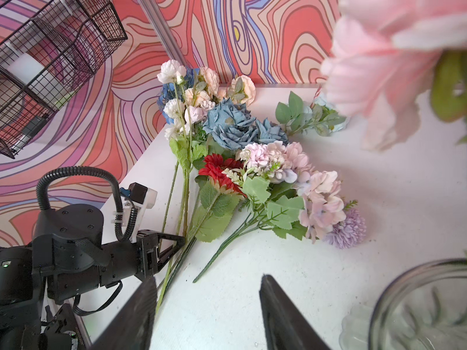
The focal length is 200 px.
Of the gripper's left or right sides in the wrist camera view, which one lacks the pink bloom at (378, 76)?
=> Left.
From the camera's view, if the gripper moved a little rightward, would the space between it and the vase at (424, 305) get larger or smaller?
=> Smaller.
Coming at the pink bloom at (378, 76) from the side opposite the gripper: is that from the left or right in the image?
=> Right.
